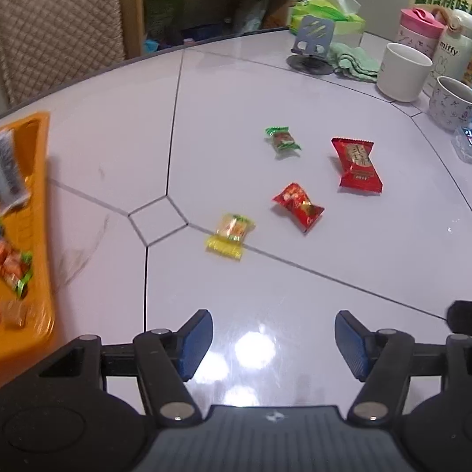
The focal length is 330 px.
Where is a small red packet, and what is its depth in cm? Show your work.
Pixel: (298, 206)
Edge pixels: (282, 189), (315, 222)
Apparent span = √((315 − 282)² + (222 − 189)²) = 47 px
Real span ≈ 4.6 cm
Distance from the camera = focal length × real span ÷ apparent span = 330 × 4.6 ÷ 47 = 32.3 cm
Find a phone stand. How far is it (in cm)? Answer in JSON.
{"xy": [311, 43], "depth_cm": 49.2}
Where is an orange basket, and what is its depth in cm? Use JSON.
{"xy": [39, 164], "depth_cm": 24.0}
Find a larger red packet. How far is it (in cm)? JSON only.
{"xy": [356, 163], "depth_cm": 34.5}
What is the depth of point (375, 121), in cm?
45.9
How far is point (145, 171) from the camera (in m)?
0.340
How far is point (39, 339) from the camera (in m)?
0.155
